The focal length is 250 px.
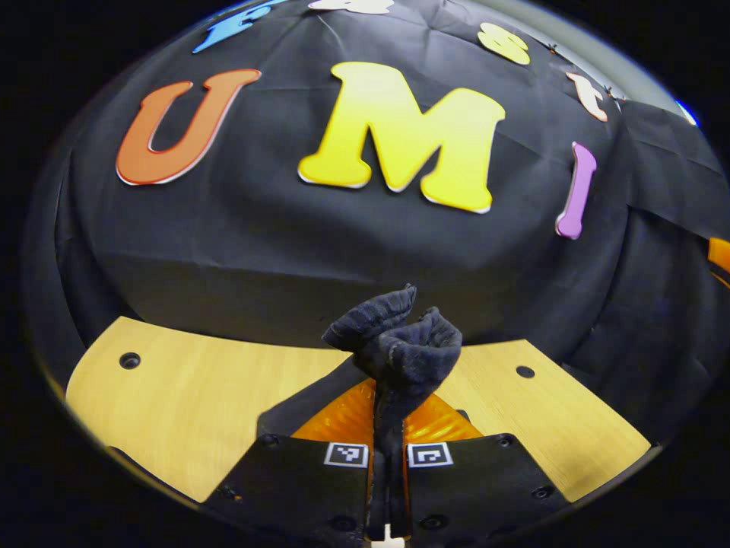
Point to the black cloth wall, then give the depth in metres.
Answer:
(272, 243), 0.372 metres

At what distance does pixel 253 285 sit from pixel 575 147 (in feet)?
2.627

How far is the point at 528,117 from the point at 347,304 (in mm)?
608

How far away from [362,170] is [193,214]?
11.54 inches

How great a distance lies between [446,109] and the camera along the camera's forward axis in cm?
31.9

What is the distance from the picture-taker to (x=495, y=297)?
19.74 inches

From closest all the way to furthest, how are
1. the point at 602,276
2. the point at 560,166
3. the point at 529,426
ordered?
the point at 529,426 < the point at 560,166 < the point at 602,276

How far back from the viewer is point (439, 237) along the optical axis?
0.416m

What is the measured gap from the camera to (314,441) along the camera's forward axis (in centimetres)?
6.4

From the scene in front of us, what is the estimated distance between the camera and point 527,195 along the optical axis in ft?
1.334

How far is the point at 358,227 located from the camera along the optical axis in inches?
15.29

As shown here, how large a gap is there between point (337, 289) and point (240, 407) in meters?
0.307

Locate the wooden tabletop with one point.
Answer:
(188,396)

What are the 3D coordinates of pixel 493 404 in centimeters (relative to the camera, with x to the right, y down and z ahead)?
(24.6, 29.6, 36.8)

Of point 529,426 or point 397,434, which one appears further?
point 529,426

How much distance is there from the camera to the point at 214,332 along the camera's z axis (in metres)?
0.433

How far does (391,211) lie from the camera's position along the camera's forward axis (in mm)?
388

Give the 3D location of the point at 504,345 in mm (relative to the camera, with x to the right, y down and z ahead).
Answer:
(383, 227, 570)

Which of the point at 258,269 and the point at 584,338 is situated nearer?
the point at 258,269

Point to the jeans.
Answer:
(395, 345)
